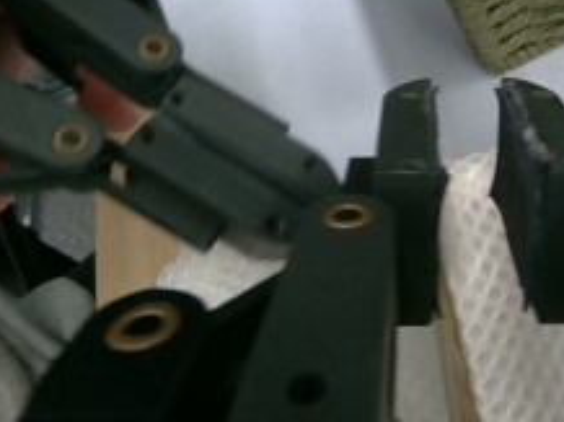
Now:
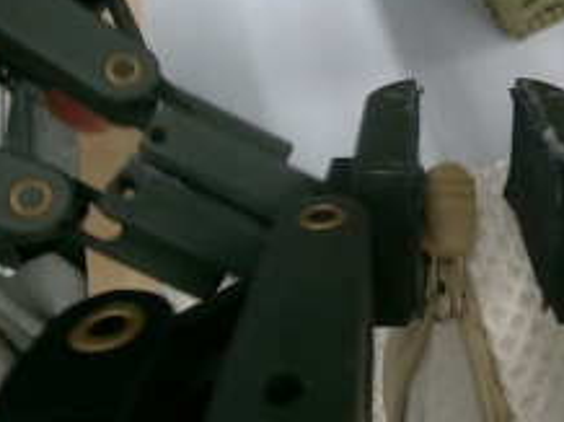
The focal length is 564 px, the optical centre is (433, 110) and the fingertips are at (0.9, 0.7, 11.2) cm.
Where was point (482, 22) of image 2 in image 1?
[465, 59]
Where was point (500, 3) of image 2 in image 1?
[478, 41]
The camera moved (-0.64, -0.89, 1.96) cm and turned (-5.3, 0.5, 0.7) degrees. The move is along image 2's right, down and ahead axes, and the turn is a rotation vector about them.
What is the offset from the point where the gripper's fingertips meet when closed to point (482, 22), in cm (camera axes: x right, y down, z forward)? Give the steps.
In image 1: (465, 59)
Lens distortion: small
With the camera's turn undone = (465, 59) rotated by (5.3, -0.5, -0.7) degrees = (459, 5)
Disparity in x = 459 - 482 = -23 px
Pixels from centre = 459 - 433 = 26 px
Depth = (focal length * move right - pixels from centre * move ahead) / disparity = (564 * (-0.64) - 26 * 1.96) / (-23) = (-360.96 - 50.96) / (-23) = -411.92 / (-23) = 17.9 cm
Right of the camera = (x - centre x) * depth / focal length = (482 - 433) * 17.9 / 564 = 1.6 cm
Down from the camera = (y - centre y) * depth / focal length = (22 - 110) * 17.9 / 564 = -2.8 cm
From the fingertips = (right, down, depth) - fingertips = (1.6, -2.8, 17.9) - (0.9, 0.7, 11.2) = (0.7, -3.5, 6.7) cm
Would the fingertips close on that exact spot? no
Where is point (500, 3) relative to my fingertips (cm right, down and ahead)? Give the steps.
In image 1: (478, 41)
Lens distortion: small
With the camera's turn undone = (478, 41) rotated by (5.3, -0.5, -0.7) degrees = (473, -13)
Disparity in x = 473 - 500 = -27 px
Pixels from centre = 473 - 433 = 40 px
Depth = (focal length * move right - pixels from centre * move ahead) / disparity = (564 * (-0.64) - 40 * 1.96) / (-27) = (-360.96 - 78.4) / (-27) = -439.36 / (-27) = 16.3 cm
Right of the camera = (x - centre x) * depth / focal length = (500 - 433) * 16.3 / 564 = 1.9 cm
Down from the camera = (y - centre y) * depth / focal length = (3 - 110) * 16.3 / 564 = -3.1 cm
From the fingertips = (right, down, depth) - fingertips = (1.9, -3.1, 16.3) - (0.9, 0.7, 11.2) = (1.0, -3.8, 5.1) cm
Would the fingertips close on that exact spot? no
